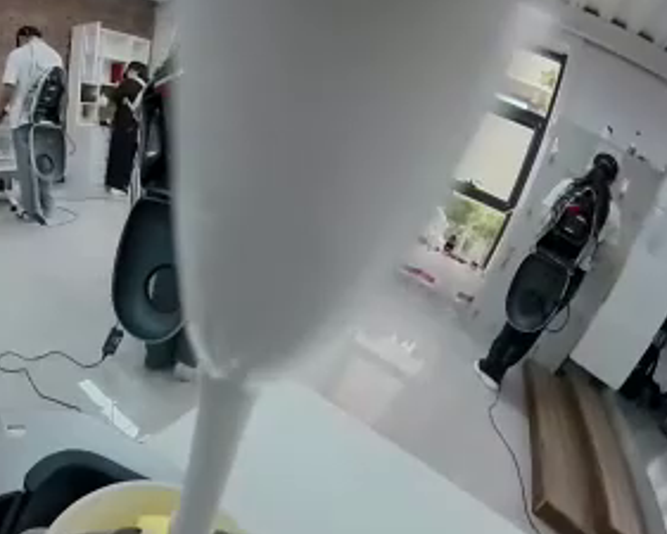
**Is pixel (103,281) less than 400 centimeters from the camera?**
Yes.

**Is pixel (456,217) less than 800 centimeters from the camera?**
Yes.

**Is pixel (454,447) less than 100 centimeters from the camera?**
No.

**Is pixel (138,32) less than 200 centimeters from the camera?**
No.

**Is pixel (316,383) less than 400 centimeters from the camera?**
Yes.

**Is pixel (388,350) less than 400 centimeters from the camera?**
Yes.

